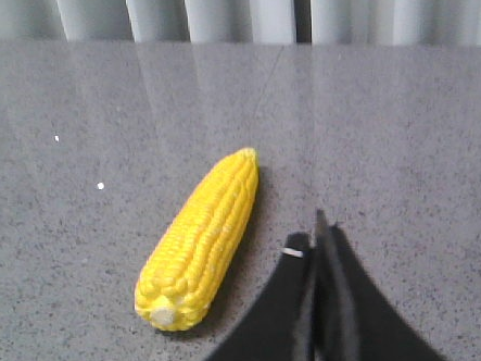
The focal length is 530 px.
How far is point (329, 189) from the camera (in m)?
0.462
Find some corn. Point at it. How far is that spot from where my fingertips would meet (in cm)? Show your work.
Where the fingertips would meet: at (321, 272), depth ≈ 11.7 cm
Corn: at (182, 274), depth ≈ 32.2 cm
Ahead = object depth − fingertip depth = 32.2 − 11.7 = 20.5 cm
Right of the fingertips ≈ -7.8 cm
Down from the fingertips ≈ 5.7 cm
Total distance = √(ahead² + right² + down²) = √(20.5² + (-7.8)² + 5.7²) = 22.7 cm
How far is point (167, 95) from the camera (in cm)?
62.7
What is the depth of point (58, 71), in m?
0.697
